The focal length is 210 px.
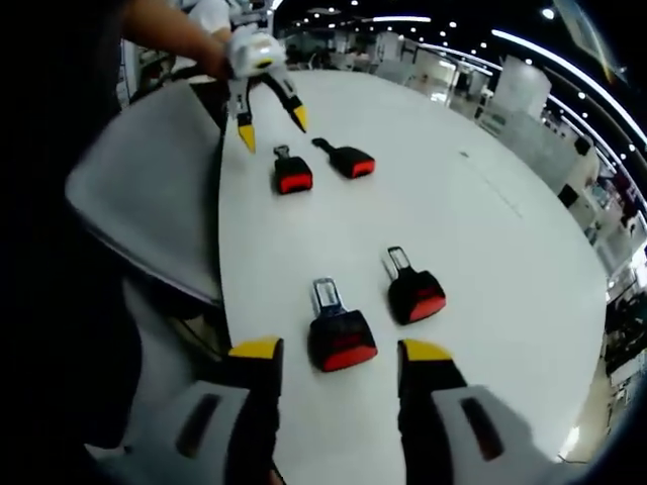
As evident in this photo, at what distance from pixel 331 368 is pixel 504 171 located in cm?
75.3

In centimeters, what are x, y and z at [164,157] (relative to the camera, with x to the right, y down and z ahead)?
(-21.8, -11.9, 19.8)

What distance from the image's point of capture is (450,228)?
0.941ft

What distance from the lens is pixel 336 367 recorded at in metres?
0.16

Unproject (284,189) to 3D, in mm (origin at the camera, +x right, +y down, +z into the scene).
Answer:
(-64, -81, 284)

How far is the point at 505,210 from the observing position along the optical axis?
34.7 cm

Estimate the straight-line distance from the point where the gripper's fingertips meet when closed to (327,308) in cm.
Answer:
7.1

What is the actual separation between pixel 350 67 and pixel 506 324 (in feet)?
18.42

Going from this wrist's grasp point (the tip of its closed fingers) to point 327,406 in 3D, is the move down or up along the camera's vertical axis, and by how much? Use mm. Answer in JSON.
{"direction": "down", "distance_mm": 73}

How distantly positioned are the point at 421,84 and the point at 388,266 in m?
6.17

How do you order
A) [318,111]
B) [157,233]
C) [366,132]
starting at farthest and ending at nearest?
[318,111], [366,132], [157,233]

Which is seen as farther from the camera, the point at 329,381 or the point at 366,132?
the point at 366,132

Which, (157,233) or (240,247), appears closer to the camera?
(157,233)

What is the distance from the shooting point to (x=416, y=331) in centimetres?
19.2

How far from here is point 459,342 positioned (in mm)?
185

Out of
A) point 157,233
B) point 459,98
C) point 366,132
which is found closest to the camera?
point 157,233

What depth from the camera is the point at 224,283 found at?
0.675ft

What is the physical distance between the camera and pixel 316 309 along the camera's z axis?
0.655 feet

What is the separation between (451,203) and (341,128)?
1.041ft

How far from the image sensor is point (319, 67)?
3.68 metres

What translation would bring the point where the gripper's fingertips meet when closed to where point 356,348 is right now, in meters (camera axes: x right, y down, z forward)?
(0.016, 0.018, 0.031)

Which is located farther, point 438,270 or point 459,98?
point 459,98

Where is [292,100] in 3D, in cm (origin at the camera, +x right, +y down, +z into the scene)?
(-5.8, -22.6, 26.9)

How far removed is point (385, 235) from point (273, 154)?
263mm

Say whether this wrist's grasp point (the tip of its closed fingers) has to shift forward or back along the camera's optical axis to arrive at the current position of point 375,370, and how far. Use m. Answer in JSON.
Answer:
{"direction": "forward", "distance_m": 0.042}

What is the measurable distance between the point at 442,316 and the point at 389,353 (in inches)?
2.94

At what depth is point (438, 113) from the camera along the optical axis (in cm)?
77.8
